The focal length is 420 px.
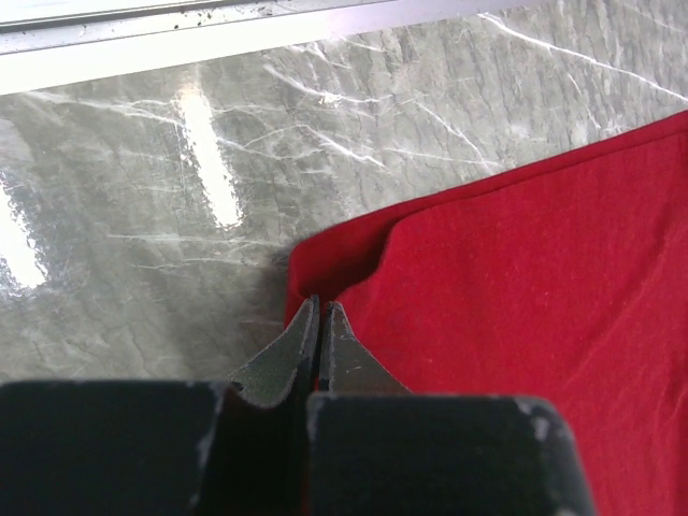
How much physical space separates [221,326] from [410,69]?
0.150 meters

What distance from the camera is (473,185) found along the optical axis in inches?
9.05

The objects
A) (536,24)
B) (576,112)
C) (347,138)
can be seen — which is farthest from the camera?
(576,112)

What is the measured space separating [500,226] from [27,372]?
23.0 centimetres

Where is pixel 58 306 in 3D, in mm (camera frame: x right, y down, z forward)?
(-104, 17, 153)

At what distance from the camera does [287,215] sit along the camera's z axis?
0.613 feet

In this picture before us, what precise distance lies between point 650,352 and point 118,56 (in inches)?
15.69

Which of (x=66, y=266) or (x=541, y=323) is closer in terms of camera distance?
(x=66, y=266)

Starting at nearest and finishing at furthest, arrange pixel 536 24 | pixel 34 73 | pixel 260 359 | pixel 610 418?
pixel 260 359, pixel 34 73, pixel 536 24, pixel 610 418

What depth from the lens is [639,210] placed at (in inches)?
11.73

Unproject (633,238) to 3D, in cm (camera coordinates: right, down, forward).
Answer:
(21.0, -1.6, 30.0)

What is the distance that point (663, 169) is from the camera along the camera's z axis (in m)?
0.304

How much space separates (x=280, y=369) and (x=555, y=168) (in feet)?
0.777

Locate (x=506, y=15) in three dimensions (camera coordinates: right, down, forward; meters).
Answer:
(0.089, -0.133, 0.227)

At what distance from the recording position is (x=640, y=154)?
291 mm

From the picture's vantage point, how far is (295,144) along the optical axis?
0.604ft

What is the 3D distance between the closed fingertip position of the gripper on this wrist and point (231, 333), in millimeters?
56

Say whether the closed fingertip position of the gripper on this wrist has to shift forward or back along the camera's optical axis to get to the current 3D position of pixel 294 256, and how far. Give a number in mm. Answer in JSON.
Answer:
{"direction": "forward", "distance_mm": 38}

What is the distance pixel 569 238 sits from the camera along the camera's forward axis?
267mm

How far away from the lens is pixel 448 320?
232 mm

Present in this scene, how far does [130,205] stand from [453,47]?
172 mm

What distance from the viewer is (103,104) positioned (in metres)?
0.151

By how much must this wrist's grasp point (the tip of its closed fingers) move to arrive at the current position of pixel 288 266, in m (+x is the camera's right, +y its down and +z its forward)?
(-0.018, -0.015, 0.039)

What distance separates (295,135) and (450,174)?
3.48 inches

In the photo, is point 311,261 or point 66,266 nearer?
point 66,266

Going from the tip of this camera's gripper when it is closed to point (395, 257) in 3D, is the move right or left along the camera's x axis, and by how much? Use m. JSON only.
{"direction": "right", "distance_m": 0.032}

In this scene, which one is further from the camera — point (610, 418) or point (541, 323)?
point (610, 418)
